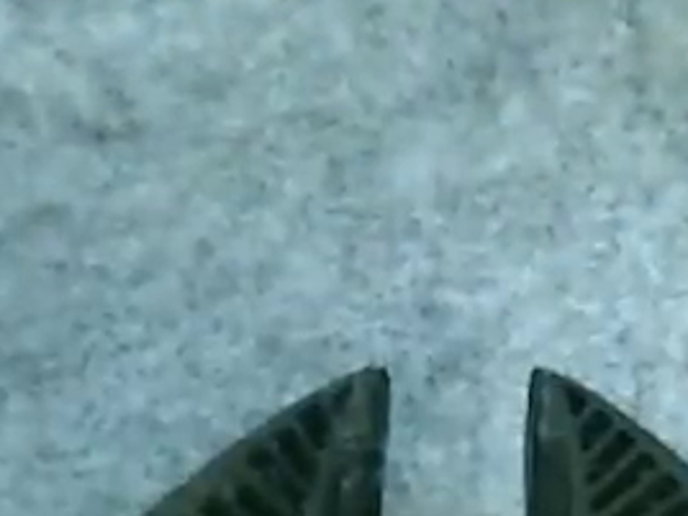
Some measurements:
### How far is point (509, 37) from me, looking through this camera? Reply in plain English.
13.1 cm, roughly.

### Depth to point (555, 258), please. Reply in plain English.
Depth: 13.1 cm.

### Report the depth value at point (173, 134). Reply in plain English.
Estimated at 12.9 cm.

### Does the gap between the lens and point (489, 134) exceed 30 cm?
no

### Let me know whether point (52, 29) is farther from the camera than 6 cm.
yes

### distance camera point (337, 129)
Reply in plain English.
It's about 13.0 cm away.

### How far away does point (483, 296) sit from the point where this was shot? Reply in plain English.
The camera is 13.1 cm from point (483, 296).

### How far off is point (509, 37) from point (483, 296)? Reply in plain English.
Just about 3.0 cm.

